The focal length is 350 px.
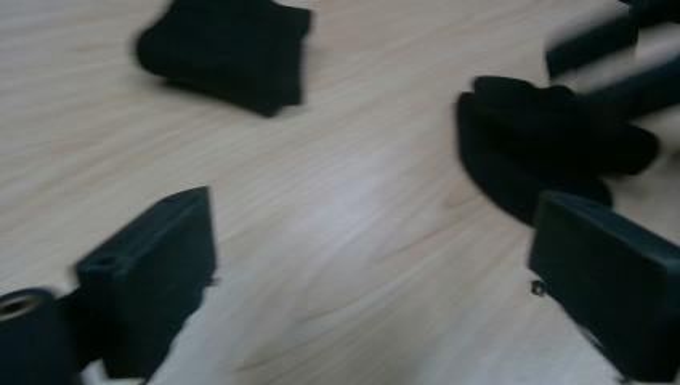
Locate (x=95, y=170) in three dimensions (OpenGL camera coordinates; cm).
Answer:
(-11.4, 1.0, -16.1)

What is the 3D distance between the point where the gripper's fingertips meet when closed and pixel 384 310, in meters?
0.043

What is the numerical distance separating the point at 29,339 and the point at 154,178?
123mm

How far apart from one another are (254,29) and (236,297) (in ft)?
0.520

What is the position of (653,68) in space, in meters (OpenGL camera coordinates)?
(0.122, 0.048, -0.134)

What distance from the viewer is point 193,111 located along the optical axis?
0.196 metres

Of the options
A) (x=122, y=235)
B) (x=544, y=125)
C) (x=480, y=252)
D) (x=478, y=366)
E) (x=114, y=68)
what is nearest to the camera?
(x=122, y=235)

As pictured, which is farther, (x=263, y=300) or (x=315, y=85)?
(x=315, y=85)

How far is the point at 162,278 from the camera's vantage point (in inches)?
2.71

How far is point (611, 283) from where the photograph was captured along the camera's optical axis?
0.225 feet

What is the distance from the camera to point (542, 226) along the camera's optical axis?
0.087 metres

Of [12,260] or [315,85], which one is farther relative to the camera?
[315,85]

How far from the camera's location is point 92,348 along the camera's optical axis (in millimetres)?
60

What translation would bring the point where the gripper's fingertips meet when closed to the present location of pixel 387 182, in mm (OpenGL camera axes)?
(14, 13, -63)

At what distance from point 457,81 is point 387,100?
64 mm

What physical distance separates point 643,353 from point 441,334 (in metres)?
0.073

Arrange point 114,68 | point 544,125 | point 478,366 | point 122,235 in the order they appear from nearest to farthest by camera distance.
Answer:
point 122,235 → point 478,366 → point 544,125 → point 114,68

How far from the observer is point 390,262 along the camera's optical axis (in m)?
0.147

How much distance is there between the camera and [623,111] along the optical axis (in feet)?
0.469

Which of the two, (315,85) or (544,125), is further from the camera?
(315,85)

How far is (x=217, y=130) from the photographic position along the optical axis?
0.616 feet

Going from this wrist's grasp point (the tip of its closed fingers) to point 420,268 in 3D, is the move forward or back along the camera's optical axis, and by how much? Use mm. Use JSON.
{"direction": "forward", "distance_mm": 33}

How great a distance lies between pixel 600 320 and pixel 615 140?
15.3 centimetres

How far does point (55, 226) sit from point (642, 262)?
0.615 ft

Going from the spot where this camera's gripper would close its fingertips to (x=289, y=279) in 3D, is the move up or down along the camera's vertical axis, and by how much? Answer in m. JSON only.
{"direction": "down", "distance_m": 0.027}

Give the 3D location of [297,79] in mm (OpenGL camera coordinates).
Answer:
(-25, 66, -203)

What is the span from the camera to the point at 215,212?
0.503 ft
